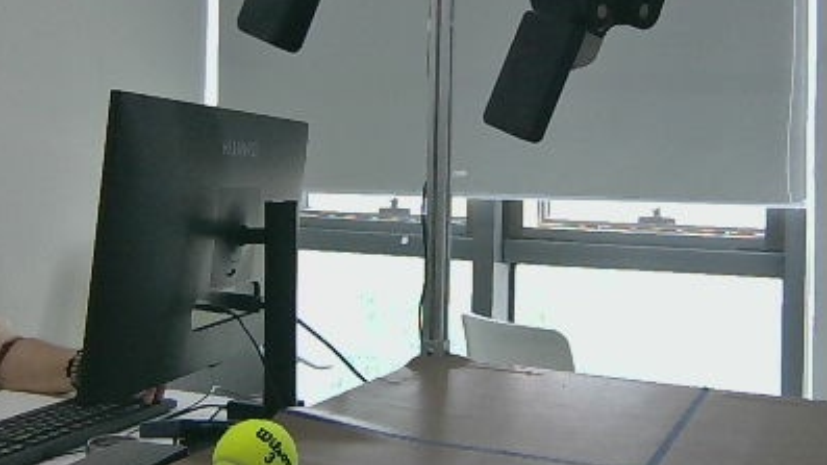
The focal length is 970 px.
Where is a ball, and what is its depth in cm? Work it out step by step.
Position in the image: (255, 461)
Edges: (213, 463), (296, 463)
Apparent span = 296 - 213 = 83 px
True span ≈ 6.6 cm
Depth = focal length × true span / apparent span = 970 × 6.6 / 83 = 77.1 cm
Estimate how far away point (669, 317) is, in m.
2.702
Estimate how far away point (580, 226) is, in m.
2.815
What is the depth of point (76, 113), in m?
2.405
